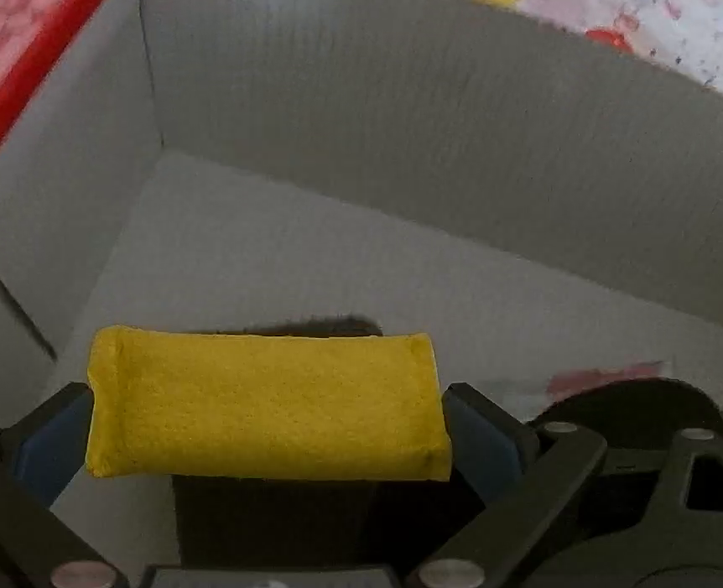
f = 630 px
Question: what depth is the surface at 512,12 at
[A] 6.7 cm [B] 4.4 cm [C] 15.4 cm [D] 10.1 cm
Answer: [C]

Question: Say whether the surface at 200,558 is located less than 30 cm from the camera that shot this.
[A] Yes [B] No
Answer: [A]

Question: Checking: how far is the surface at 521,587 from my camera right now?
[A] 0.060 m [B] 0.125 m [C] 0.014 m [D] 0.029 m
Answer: [A]

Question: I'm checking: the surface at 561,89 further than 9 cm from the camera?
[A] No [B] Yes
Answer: [B]

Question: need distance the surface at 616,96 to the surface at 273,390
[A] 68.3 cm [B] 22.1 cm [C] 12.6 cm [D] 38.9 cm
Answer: [C]

